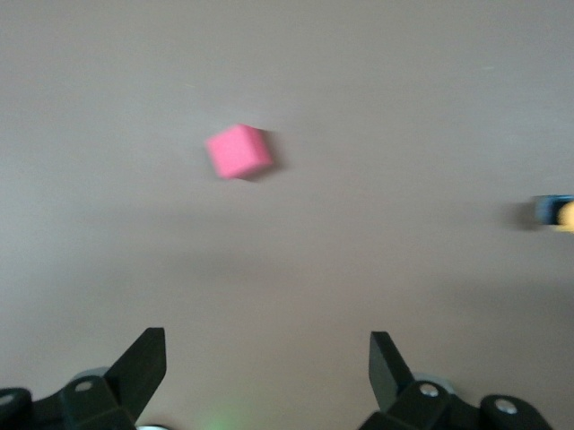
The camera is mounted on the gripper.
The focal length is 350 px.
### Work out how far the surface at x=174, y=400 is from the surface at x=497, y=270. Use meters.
Approximately 0.597 m.

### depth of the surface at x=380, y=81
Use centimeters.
Approximately 48.2 cm.

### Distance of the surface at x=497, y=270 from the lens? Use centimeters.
Approximately 47.1 cm.

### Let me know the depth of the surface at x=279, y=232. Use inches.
Approximately 21.7 in.

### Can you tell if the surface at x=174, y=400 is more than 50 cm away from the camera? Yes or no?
Yes.

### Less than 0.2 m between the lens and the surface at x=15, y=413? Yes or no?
Yes.

